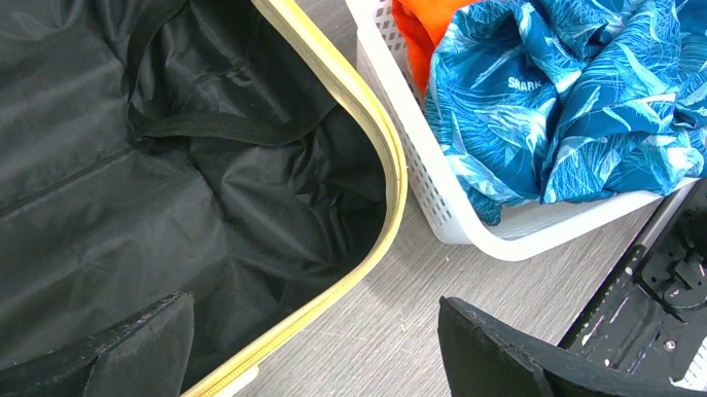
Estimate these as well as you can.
Q1. Suppose a robot must pull the luggage at pixel 153,138, not push it, so it ends up further off-centre in the image. Which side of the luggage at pixel 153,138 should the gripper hold, right or left?
A1. left

Q2. Gripper shoves the luggage at pixel 153,138 sideways, camera view: which way does it go, left or right?
A2. left

